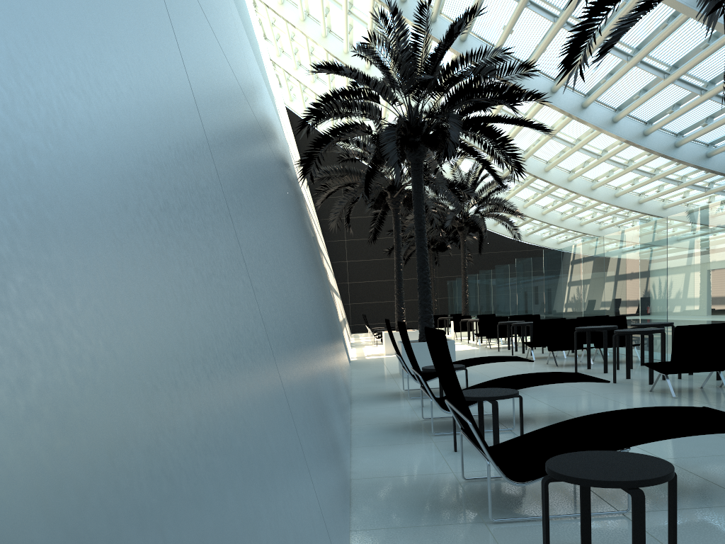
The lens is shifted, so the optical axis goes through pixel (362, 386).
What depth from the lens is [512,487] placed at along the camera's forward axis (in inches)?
170

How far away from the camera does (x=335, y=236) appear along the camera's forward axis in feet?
118

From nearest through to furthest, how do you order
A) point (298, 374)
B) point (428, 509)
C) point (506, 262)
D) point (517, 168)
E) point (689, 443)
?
1. point (298, 374)
2. point (428, 509)
3. point (689, 443)
4. point (517, 168)
5. point (506, 262)

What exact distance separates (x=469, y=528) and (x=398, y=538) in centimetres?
43

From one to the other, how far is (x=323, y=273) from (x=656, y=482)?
13.6m

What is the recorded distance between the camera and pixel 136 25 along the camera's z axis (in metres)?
1.79

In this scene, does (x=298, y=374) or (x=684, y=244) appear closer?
(x=298, y=374)

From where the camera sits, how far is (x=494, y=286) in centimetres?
2497

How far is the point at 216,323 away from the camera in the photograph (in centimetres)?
171

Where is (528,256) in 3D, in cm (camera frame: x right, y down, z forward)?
(974, -763, 3620)

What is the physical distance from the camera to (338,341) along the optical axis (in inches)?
440

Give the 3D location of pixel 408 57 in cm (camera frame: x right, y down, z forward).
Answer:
(80, -566, 1060)

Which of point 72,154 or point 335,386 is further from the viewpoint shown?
point 335,386

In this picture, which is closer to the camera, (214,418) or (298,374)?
(214,418)

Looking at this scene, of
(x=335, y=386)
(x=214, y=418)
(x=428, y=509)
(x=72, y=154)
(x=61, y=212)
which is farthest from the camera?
(x=335, y=386)

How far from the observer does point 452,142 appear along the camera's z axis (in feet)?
32.4

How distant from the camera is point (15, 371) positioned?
2.20ft

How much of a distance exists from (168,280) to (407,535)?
99.0 inches

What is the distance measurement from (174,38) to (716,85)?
15338 mm

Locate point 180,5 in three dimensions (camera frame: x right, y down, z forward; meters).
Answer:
(-0.85, -1.77, 2.87)

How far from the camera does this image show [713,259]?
9894mm

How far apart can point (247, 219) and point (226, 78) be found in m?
1.69

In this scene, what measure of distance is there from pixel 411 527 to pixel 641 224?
9736 millimetres
